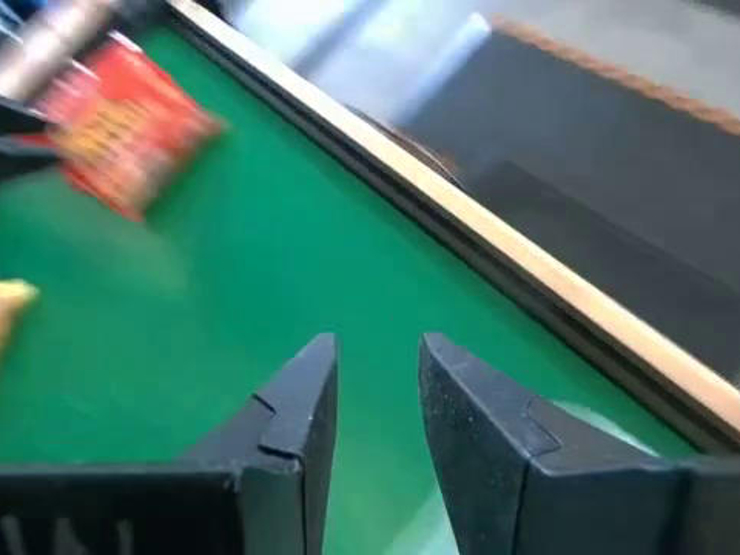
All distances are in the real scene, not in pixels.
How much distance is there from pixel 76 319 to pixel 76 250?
81 mm

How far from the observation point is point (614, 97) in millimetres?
1304

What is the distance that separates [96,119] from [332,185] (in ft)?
0.744

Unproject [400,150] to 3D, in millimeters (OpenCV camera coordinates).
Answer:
(25, -109, 432)

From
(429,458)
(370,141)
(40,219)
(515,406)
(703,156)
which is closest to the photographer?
(515,406)

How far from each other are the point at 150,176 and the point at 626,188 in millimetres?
1102

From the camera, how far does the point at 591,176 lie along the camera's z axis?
4.061ft

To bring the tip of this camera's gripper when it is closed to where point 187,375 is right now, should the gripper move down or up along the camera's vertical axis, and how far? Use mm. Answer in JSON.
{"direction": "down", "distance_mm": 64}

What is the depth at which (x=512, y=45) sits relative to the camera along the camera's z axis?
1.456 meters

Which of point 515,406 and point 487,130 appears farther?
point 487,130

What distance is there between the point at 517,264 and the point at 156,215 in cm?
34.9

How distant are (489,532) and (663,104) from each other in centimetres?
145.6

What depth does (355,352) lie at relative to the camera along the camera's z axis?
0.383 meters

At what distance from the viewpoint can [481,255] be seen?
37.8 centimetres

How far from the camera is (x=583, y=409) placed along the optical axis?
0.329 meters

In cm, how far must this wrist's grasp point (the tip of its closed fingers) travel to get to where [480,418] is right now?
3.9

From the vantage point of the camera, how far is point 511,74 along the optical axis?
4.646 ft

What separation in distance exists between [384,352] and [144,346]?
22.4 cm

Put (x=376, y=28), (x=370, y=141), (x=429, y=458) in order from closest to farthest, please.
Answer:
(x=429, y=458), (x=370, y=141), (x=376, y=28)

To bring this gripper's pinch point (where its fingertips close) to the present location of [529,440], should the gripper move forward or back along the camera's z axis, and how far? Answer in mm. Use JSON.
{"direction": "back", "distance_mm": 46}

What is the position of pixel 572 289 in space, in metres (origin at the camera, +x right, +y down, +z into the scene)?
(0.138, 0.008, 0.351)

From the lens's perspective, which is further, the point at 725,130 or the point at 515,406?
the point at 725,130

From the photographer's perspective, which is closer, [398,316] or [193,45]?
[398,316]

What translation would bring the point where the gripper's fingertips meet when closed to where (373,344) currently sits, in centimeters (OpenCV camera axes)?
(-0.1, 3.2, 27.2)

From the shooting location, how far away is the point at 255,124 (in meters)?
0.496

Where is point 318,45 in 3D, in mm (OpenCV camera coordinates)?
(-177, -789, 1697)

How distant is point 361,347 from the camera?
383 millimetres
